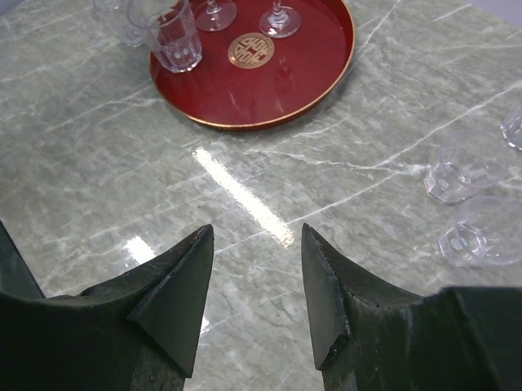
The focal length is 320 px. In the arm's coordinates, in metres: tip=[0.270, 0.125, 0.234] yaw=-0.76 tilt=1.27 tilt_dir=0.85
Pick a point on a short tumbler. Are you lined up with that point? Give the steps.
Short tumbler: at (165, 24)
Spot straight below the gripper: (289, 287)
Offset right in the image ≈ -0.151 m
Offset up in the image ≈ 0.328 m
Image right, in the arm's axes = (cos(yaw), sin(yaw)) = (cos(-0.76), sin(-0.76)) = (0.725, -0.689)
Image up, in the arm's axes = (-sin(yaw), cos(yaw)) = (0.689, 0.725)
Move = offset right * image right + offset up * image up = -0.151 * (0.725, -0.689) + 0.328 * (0.689, 0.725) = (0.117, 0.342) m
Goal = tip + move = (0.270, 0.125) + (0.117, 0.342) = (0.387, 0.467) m
Length of the move = sqrt(0.117^2 + 0.342^2) = 0.361 m
Lined up (within 0.02 m)? 0.361 >= 0.02, so no
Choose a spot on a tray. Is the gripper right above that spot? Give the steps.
Tray: at (236, 91)
Spot straight below the gripper: (289, 287)
Offset right in the image ≈ -0.070 m
Offset up in the image ≈ 0.271 m
Image right, in the arm's axes = (cos(yaw), sin(yaw)) = (cos(-0.76), sin(-0.76)) = (0.725, -0.689)
Image up, in the arm's axes = (-sin(yaw), cos(yaw)) = (0.689, 0.725)
Move = offset right * image right + offset up * image up = -0.070 * (0.725, -0.689) + 0.271 * (0.689, 0.725) = (0.136, 0.245) m
Goal = tip + move = (0.270, 0.125) + (0.136, 0.245) = (0.406, 0.370) m
Length of the move = sqrt(0.136^2 + 0.245^2) = 0.280 m
Lined up (within 0.02 m)? 0.280 >= 0.02, so no
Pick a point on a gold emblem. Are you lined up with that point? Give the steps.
Gold emblem: at (250, 50)
Spot straight below the gripper: (289, 287)
Offset right in the image ≈ -0.051 m
Offset up in the image ≈ 0.344 m
Image right, in the arm's axes = (cos(yaw), sin(yaw)) = (cos(-0.76), sin(-0.76)) = (0.725, -0.689)
Image up, in the arm's axes = (-sin(yaw), cos(yaw)) = (0.689, 0.725)
Move = offset right * image right + offset up * image up = -0.051 * (0.725, -0.689) + 0.344 * (0.689, 0.725) = (0.200, 0.285) m
Goal = tip + move = (0.270, 0.125) + (0.200, 0.285) = (0.470, 0.410) m
Length of the move = sqrt(0.200^2 + 0.285^2) = 0.348 m
Lined up (within 0.02 m)? 0.348 >= 0.02, so no
